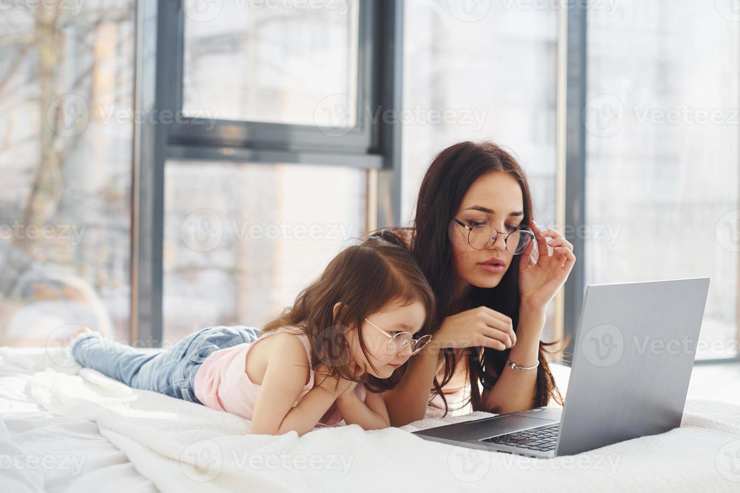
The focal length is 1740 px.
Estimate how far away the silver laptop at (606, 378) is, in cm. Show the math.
Opposite edges: (413, 432), (688, 389)
Real span ≈ 36.7 cm
Span in the image = sqrt((688 - 413)^2 + (432 - 389)^2) = 278 px
Distance from the camera = focal length * real span / span in the image = 1740 * 36.7 / 278 = 229.7 cm
